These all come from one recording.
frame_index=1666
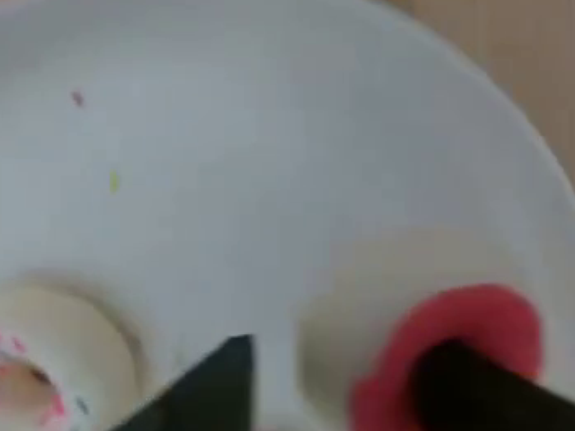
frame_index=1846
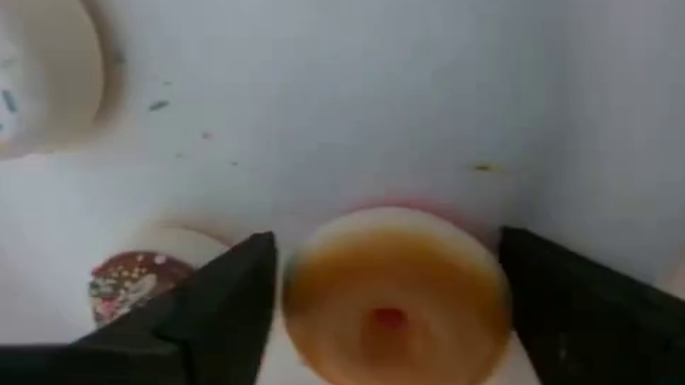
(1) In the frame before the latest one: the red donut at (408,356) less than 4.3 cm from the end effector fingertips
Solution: yes
